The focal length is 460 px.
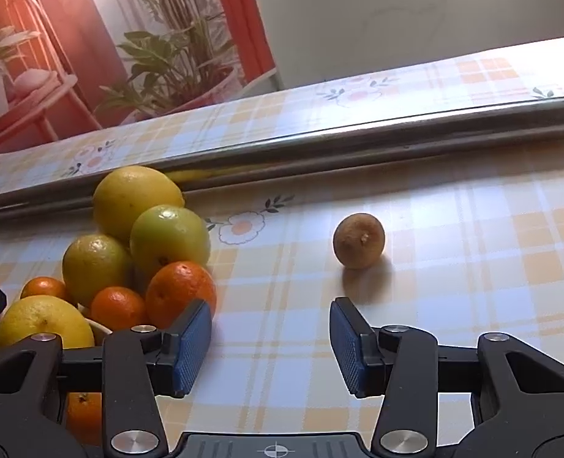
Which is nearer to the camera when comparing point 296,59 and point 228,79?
point 228,79

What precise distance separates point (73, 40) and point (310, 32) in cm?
71.4

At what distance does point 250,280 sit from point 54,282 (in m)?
0.13

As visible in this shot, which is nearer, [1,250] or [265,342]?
[265,342]

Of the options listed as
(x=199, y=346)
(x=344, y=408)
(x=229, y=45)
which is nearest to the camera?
(x=199, y=346)

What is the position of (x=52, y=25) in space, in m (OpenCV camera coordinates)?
(-0.494, -0.431, 0.823)

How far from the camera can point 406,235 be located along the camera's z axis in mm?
246

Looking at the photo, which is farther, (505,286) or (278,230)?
(278,230)

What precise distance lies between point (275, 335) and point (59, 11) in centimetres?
91.6

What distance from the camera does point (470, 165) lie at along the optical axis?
0.879ft

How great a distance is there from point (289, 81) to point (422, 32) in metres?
0.45

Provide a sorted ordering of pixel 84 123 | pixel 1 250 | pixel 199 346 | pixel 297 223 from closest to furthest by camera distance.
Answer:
pixel 199 346 < pixel 297 223 < pixel 1 250 < pixel 84 123

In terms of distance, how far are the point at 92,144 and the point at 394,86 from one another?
1.076 ft

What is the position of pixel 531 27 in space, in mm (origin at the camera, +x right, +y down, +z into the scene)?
(778, -610, 1162)

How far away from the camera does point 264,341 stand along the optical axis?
0.23 metres

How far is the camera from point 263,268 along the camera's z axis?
0.26m

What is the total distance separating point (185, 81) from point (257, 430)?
1.00 meters

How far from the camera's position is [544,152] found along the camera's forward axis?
0.25 meters

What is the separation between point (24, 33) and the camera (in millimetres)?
791

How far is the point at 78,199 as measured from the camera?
36.0 cm

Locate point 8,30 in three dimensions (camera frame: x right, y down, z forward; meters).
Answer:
(-0.574, -0.407, 0.767)

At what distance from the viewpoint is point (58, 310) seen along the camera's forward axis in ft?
0.67

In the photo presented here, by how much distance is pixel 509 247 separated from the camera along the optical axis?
0.709 feet
